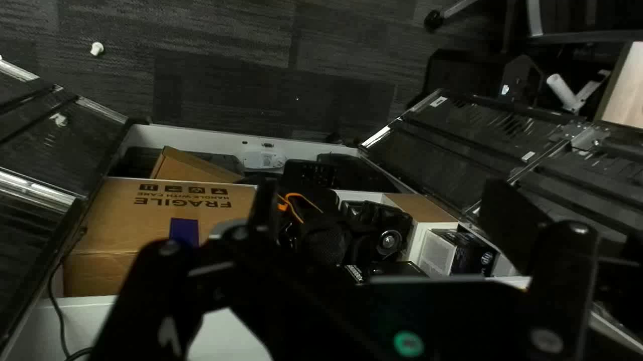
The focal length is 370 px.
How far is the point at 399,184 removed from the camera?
121.8 centimetres

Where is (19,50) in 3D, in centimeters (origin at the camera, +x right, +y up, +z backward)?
(-98.3, 42.6, -119.1)

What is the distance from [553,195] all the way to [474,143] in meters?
0.34

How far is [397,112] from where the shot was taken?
1.68 m

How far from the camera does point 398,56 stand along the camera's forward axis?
5.251 ft

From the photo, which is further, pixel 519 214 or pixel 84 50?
pixel 84 50

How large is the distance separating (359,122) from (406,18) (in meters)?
0.47

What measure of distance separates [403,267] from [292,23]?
40.40 inches

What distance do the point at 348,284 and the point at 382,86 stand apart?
5.305ft

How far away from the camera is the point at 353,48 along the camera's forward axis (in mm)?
1532

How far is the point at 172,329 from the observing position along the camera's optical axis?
79 mm

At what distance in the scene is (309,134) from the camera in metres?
1.58

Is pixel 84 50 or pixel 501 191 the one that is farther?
pixel 84 50

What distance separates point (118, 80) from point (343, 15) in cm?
87.9

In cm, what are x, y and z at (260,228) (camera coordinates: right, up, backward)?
(-2.1, -1.5, -12.0)

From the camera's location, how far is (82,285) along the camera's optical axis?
542mm

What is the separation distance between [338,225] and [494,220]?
65.6 cm

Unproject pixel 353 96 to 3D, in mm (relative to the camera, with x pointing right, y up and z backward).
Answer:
(125, 370, -1593)

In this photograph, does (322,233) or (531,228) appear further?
(322,233)

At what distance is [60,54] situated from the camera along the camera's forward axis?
1.23m

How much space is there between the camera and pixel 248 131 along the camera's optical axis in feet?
4.93

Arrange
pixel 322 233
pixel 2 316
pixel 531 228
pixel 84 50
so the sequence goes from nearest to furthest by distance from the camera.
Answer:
pixel 531 228, pixel 2 316, pixel 322 233, pixel 84 50

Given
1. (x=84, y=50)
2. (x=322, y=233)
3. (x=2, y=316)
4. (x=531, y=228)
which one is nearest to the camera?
(x=531, y=228)
